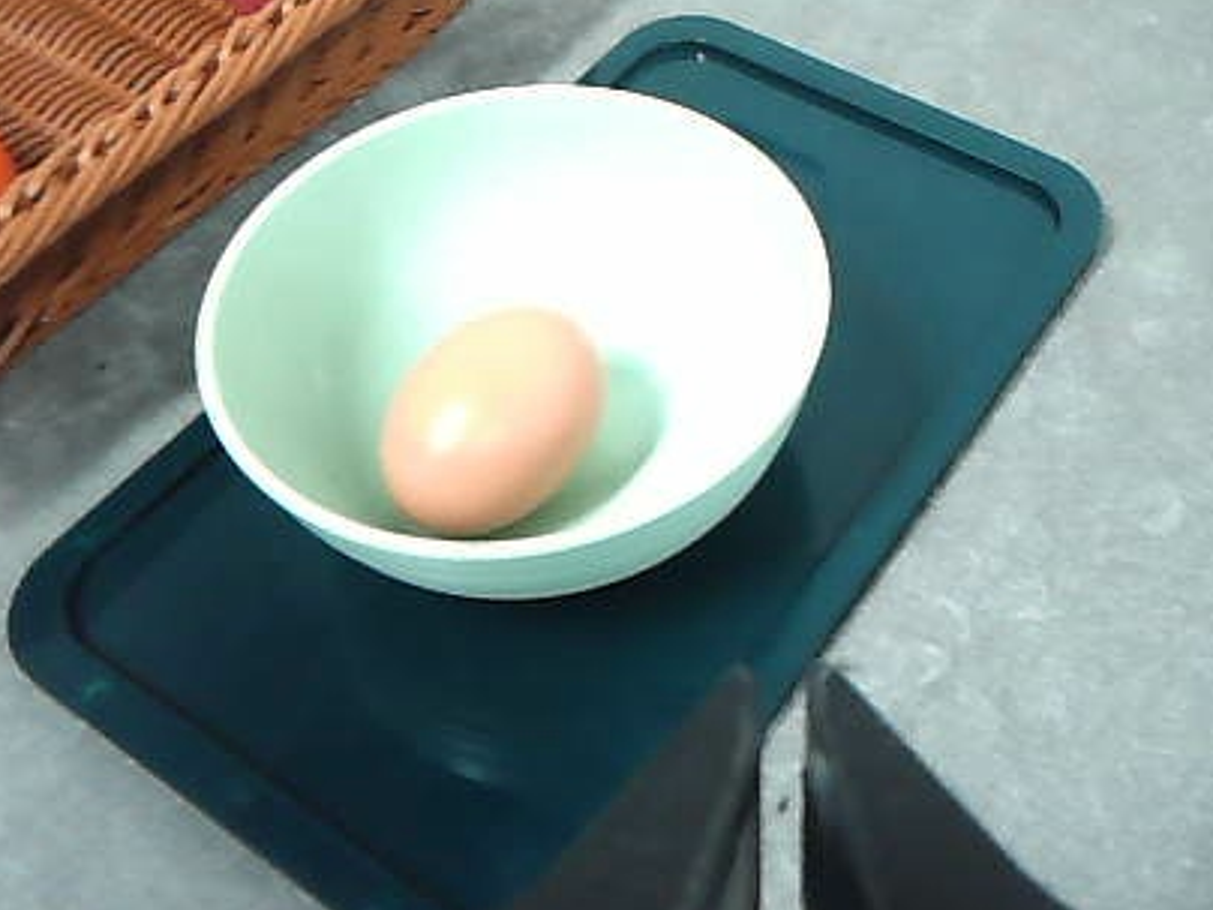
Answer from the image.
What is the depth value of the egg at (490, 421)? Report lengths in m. 0.298 metres
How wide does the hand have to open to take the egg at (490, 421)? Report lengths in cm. 5.8 centimetres
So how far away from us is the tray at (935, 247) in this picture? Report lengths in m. 0.380 metres
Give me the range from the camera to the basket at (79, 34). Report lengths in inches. 16.9 inches
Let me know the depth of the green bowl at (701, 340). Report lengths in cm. 33.3 centimetres
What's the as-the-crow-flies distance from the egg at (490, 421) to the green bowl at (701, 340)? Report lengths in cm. 5.9 centimetres
